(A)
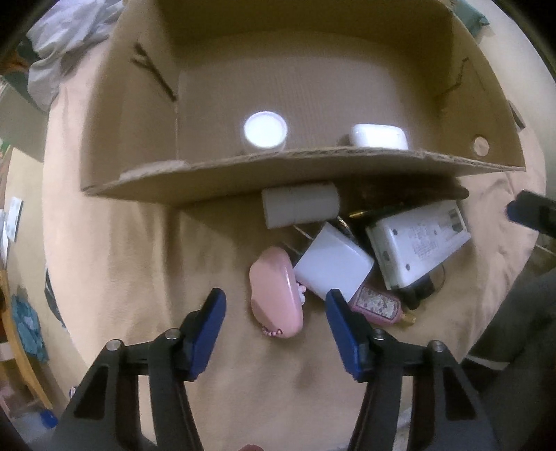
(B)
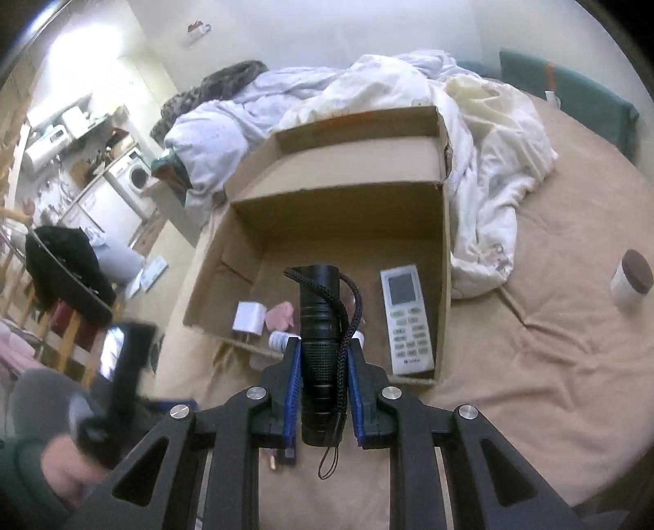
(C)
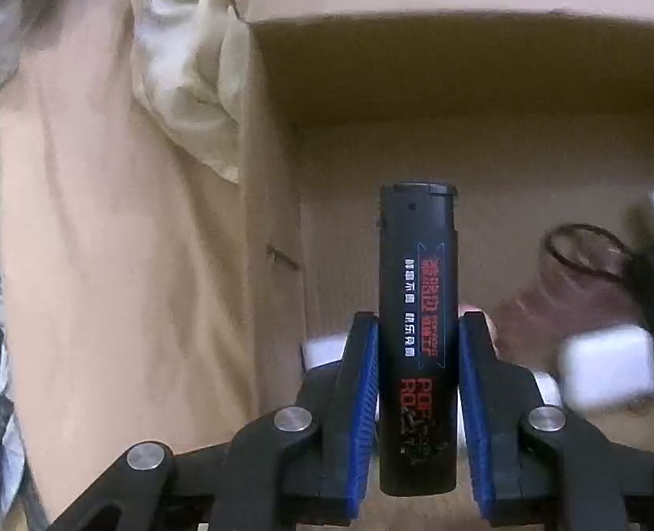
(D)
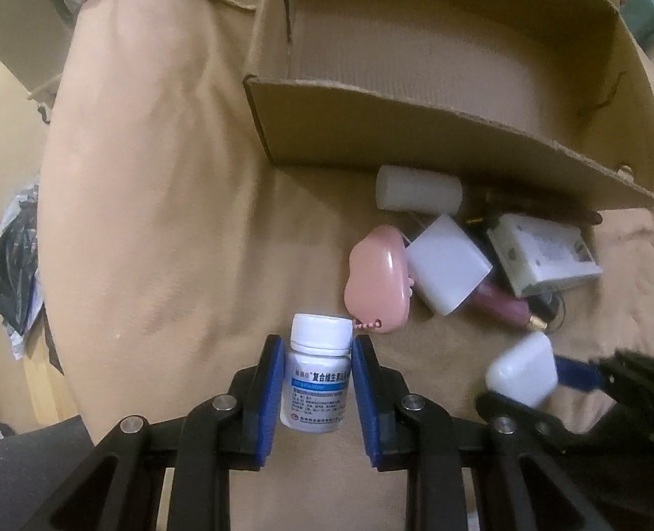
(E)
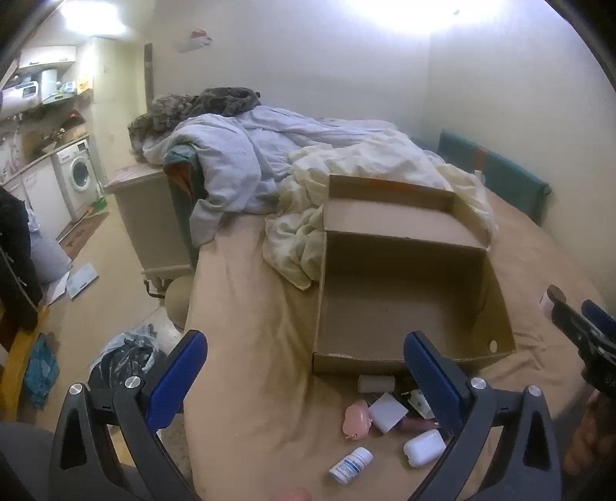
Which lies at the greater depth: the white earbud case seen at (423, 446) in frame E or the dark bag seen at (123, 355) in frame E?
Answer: The dark bag
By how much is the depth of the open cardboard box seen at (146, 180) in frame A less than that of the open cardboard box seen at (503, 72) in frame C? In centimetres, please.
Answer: 14.9 cm
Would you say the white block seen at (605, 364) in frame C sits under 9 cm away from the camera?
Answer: No
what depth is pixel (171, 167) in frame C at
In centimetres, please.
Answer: 29.8 cm
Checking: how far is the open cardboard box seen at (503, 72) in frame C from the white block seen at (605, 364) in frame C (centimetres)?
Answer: 16.0 cm
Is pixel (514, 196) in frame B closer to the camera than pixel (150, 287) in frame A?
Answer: No
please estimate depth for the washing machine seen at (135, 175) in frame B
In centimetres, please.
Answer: 208.2 cm
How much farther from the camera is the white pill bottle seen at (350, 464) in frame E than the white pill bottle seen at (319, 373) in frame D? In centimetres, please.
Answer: 7.7 cm
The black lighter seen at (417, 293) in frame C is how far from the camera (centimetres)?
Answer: 11.2 cm
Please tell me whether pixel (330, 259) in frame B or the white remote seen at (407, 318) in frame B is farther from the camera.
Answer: Pixel (330, 259) in frame B
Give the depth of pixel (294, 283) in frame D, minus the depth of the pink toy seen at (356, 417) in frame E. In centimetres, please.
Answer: -7.2 cm
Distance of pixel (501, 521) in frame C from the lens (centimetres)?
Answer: 6.6 cm
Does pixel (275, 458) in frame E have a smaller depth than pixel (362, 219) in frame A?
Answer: No
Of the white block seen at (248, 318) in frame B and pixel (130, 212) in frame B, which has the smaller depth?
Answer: The white block seen at (248, 318) in frame B
